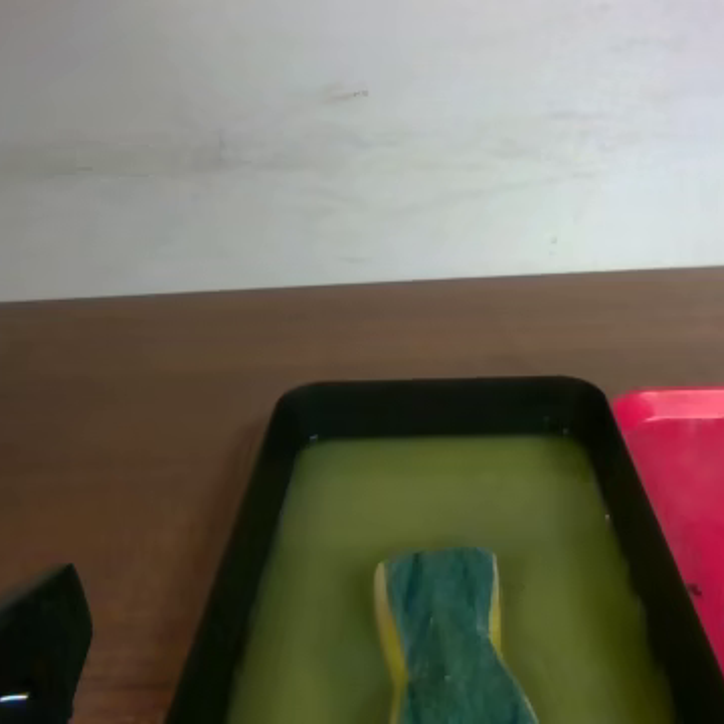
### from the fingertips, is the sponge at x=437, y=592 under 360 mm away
yes

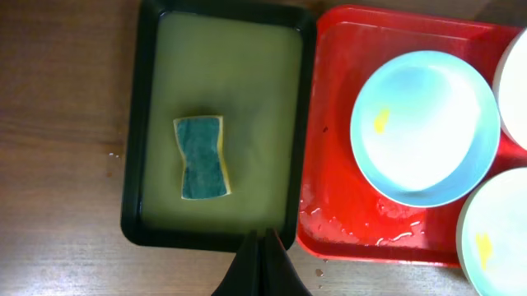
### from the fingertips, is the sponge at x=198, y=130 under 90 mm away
no

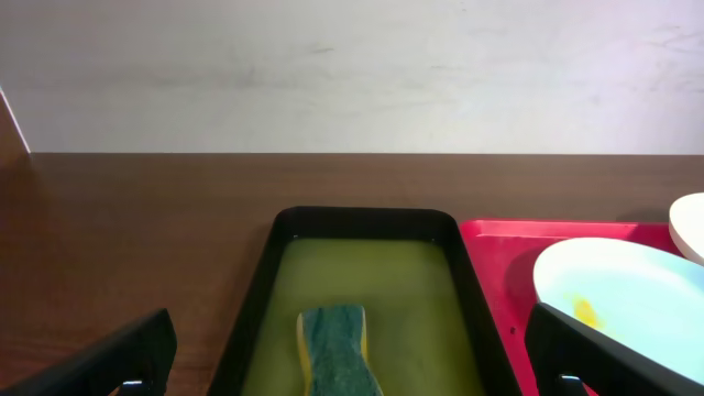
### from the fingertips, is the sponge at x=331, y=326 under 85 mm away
no

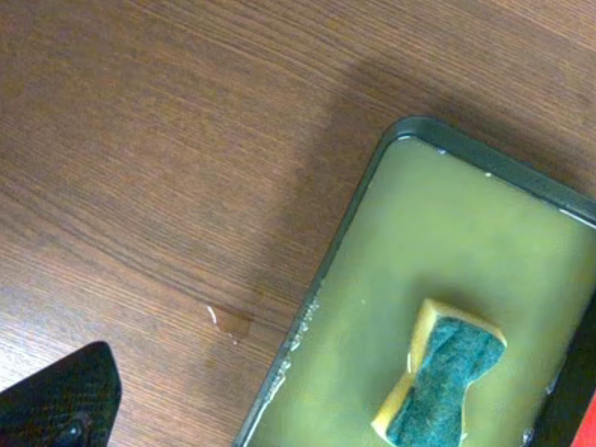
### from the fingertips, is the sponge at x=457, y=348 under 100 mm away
no

